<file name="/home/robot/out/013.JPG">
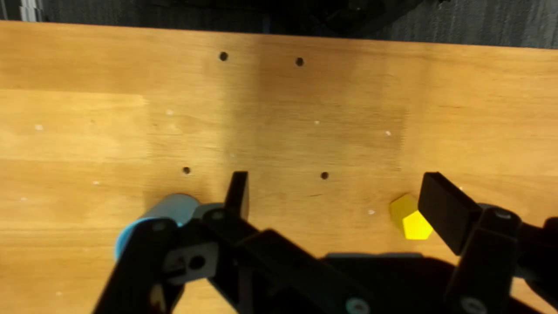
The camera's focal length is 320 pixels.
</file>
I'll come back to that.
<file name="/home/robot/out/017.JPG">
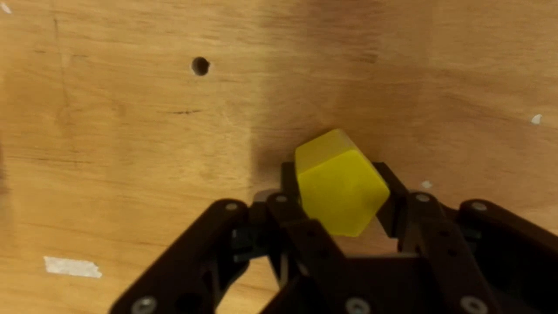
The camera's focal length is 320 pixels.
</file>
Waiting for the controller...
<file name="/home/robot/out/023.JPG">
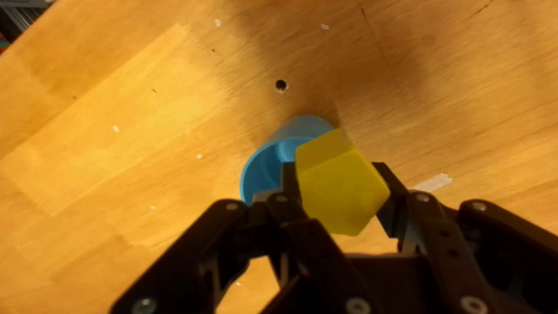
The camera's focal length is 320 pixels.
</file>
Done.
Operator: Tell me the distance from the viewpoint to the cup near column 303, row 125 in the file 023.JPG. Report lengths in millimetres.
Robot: Roughly 236 millimetres from the viewpoint.
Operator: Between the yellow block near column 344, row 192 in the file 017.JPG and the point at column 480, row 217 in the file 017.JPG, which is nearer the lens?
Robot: Looks like the point at column 480, row 217 in the file 017.JPG.
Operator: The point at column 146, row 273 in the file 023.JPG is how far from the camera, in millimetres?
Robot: It's 86 millimetres away.
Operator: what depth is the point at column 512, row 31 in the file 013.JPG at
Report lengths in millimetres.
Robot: 1156 millimetres from the camera.
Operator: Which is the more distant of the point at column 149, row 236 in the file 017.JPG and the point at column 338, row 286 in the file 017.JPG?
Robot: That's the point at column 149, row 236 in the file 017.JPG.
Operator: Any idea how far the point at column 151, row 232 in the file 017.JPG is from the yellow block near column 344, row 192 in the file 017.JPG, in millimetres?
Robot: ~132 millimetres
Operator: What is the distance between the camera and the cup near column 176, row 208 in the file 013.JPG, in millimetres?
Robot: 337 millimetres from the camera.
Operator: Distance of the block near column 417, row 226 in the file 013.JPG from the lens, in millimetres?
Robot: About 374 millimetres.
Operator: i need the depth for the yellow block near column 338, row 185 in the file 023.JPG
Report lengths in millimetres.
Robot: 139 millimetres, roughly.
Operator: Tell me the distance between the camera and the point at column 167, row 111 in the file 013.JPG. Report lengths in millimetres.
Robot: Roughly 363 millimetres from the viewpoint.
